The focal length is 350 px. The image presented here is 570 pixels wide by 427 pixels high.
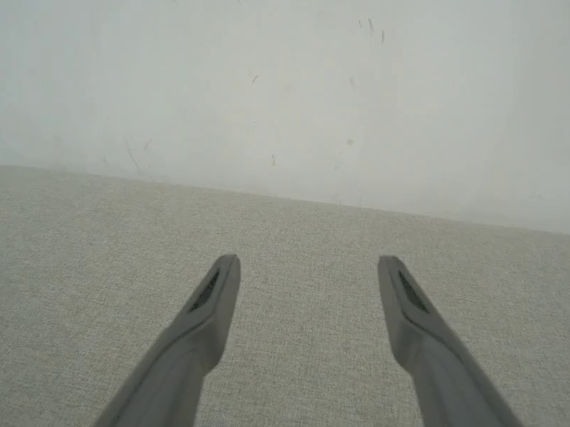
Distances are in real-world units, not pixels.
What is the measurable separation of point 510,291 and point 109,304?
0.357 m

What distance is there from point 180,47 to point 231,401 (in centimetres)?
49.0

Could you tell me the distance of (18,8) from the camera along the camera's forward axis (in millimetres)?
548

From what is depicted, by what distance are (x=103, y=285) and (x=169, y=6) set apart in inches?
15.83

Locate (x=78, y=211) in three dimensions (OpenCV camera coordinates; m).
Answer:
(-0.234, -0.002, 0.411)

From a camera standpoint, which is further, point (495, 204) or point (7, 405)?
point (495, 204)

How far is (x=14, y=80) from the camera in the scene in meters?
0.620

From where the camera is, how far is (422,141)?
0.526m

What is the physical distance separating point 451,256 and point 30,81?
71.1 centimetres

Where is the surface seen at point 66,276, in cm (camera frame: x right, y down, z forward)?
(-18.8, 5.5, 31.2)

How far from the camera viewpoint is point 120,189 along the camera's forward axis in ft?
1.556

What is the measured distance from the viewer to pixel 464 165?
1.745 feet

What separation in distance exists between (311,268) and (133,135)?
0.455 metres

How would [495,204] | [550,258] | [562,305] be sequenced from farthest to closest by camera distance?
[495,204] > [550,258] > [562,305]

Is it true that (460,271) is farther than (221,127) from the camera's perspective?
No

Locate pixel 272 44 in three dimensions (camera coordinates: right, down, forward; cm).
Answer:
(-1.7, -23.7, 49.7)

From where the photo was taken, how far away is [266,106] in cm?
54.8

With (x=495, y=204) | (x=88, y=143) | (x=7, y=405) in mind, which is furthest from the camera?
(x=88, y=143)

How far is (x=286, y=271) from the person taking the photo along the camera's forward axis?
327 mm

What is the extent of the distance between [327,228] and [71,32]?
1.632 ft

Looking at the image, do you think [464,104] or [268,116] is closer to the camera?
[464,104]

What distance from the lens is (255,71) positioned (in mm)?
524

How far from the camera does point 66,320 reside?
272mm
